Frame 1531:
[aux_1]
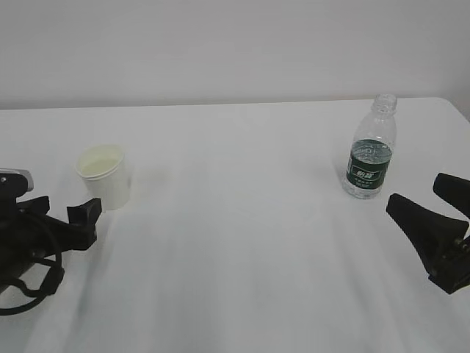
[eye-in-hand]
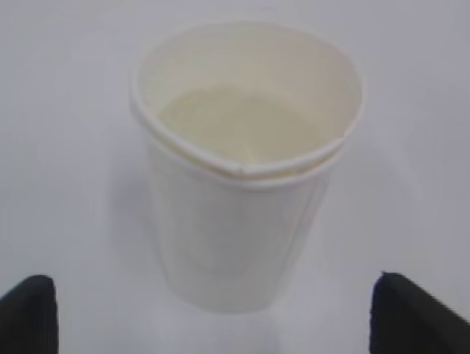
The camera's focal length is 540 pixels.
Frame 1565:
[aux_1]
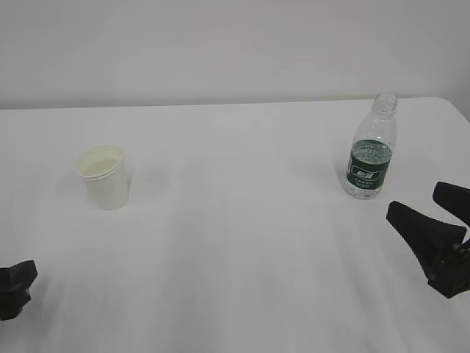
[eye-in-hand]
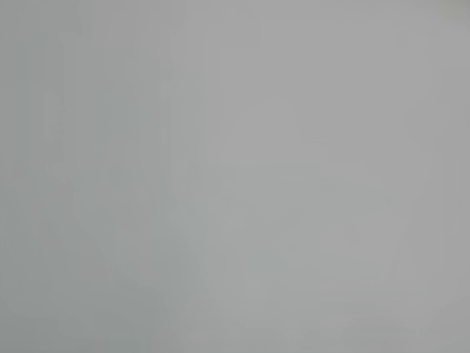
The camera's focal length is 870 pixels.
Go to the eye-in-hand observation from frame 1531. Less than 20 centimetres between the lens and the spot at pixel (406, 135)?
no
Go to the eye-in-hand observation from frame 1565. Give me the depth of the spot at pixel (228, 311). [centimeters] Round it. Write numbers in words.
eighteen centimetres
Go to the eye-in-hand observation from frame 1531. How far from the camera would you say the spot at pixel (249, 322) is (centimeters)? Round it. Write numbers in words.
nineteen centimetres
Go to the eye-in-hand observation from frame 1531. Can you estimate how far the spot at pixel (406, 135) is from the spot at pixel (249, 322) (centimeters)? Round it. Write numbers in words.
fourteen centimetres
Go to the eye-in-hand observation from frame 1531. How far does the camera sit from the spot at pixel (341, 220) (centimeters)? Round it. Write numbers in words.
twenty-three centimetres
